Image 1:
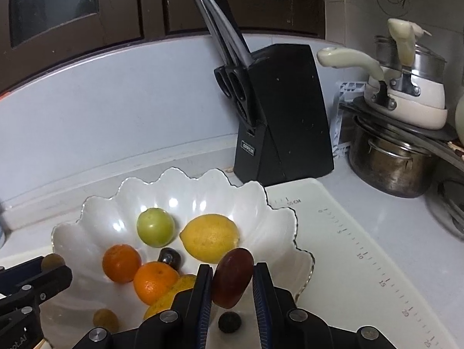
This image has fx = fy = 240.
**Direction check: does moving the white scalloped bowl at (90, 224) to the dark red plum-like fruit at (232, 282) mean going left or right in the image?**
Right

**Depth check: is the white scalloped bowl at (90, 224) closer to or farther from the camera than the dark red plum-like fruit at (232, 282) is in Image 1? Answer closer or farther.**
Farther

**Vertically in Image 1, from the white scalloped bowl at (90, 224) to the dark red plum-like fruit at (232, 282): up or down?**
Down

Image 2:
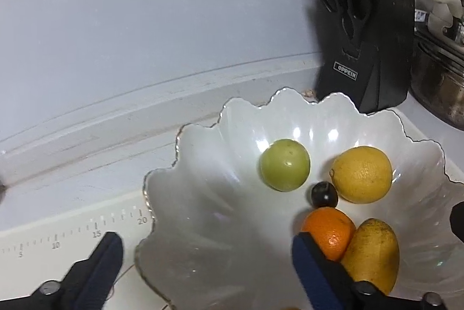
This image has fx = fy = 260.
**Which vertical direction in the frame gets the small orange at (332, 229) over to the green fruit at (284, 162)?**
Up

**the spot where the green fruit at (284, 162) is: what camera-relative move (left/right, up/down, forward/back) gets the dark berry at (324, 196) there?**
Left: 1.3 in, up: 1.2 in and forward: 0.6 in

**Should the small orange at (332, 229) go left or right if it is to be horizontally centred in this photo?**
Left

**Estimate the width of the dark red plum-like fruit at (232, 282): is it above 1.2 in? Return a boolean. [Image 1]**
False

